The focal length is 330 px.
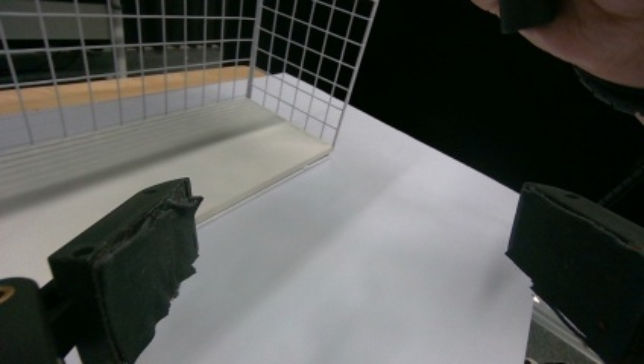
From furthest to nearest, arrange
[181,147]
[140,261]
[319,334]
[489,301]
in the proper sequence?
[181,147] > [489,301] > [319,334] > [140,261]

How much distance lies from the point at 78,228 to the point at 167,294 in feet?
0.68

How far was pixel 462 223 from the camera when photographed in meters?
0.38

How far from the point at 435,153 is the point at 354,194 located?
205 millimetres

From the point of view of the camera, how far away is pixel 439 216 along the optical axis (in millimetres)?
379

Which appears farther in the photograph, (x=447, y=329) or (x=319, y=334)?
(x=447, y=329)

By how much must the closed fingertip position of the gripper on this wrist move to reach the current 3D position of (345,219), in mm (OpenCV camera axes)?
(14, 30, 221)

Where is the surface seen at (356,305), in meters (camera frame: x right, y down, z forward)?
(0.026, 0.095, 0.254)

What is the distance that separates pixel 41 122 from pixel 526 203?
41.8 centimetres

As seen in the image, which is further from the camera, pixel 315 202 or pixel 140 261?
pixel 315 202

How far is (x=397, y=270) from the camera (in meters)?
0.29

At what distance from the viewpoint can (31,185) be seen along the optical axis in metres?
0.25

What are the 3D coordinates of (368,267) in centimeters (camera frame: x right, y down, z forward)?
(4.0, 7.5, 28.9)

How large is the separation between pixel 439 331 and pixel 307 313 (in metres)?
0.10

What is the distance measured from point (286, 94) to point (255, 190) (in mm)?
265

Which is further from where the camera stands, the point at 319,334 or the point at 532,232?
the point at 319,334

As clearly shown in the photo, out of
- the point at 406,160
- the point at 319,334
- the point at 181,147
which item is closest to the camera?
the point at 319,334

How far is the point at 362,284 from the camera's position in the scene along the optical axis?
0.891 ft

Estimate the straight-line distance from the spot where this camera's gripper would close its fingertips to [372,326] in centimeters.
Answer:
16.4

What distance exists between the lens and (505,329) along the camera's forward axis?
27.0cm

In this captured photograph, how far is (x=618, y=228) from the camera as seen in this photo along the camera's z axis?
6.5 centimetres

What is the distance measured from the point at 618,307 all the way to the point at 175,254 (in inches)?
3.65

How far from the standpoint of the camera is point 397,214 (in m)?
0.36

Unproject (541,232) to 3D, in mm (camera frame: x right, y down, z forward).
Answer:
(53, 12, 79)

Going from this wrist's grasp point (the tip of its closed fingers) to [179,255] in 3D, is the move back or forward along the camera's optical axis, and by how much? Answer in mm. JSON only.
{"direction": "back", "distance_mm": 34}

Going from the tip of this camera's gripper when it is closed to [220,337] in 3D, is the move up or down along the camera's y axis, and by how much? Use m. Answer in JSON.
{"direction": "down", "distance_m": 0.091}

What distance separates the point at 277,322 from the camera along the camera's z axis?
8.91 inches
